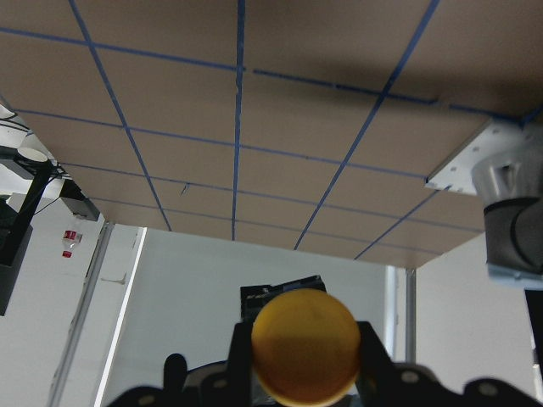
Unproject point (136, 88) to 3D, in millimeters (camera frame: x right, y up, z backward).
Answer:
(-246, 210, -711)

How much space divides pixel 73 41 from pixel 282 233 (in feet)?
2.940

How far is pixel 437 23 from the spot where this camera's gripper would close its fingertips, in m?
0.502

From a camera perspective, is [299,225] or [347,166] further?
[299,225]

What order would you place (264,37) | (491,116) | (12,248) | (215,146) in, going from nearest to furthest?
(264,37)
(491,116)
(215,146)
(12,248)

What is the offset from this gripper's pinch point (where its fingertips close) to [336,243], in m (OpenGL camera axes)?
(0.214, -0.080, -1.235)

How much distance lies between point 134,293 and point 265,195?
1707mm

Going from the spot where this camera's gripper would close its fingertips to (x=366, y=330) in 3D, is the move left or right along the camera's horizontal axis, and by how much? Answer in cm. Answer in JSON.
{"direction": "right", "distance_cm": 2.3}

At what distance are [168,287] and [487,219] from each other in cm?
208.6

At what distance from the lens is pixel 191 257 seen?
2.545 m

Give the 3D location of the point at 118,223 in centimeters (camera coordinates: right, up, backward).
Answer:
(-56.2, -6.8, -143.7)

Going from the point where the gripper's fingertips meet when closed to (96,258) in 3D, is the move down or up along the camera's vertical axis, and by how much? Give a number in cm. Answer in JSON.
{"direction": "down", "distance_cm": 13.5}

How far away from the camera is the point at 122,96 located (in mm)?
736

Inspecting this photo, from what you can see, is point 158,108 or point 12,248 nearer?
point 158,108

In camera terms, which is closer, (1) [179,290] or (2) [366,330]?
(2) [366,330]

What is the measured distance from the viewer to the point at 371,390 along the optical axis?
0.125m

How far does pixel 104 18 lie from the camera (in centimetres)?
56.9

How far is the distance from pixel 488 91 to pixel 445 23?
16.5 centimetres

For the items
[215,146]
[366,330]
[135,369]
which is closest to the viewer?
[366,330]

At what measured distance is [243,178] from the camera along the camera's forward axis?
100.4 centimetres

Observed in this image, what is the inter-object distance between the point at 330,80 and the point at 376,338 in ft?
1.845

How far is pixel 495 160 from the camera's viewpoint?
73.7 centimetres

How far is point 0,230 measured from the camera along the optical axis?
1.184 meters

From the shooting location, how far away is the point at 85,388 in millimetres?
2283

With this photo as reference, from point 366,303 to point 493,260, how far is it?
1.879 metres

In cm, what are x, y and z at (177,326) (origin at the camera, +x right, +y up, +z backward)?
(-57.8, -74.0, -240.4)

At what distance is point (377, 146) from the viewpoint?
0.798 metres
